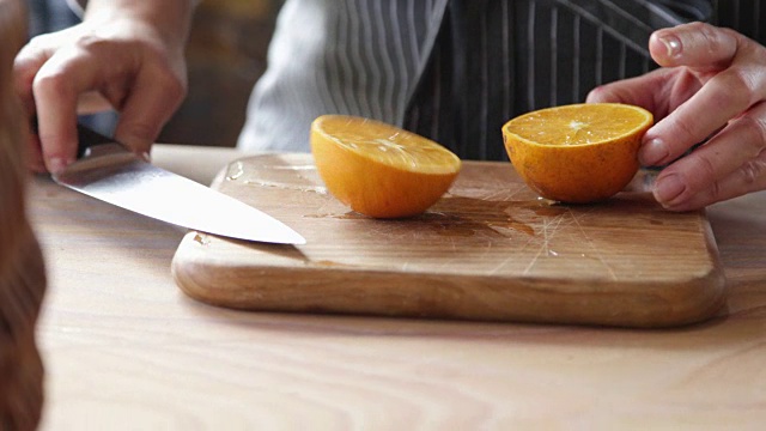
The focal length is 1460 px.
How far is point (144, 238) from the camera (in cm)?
78.2
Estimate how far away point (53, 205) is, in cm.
83.0
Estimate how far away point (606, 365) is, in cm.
65.0
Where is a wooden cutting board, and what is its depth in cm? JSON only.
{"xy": [460, 255], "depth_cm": 71.1}
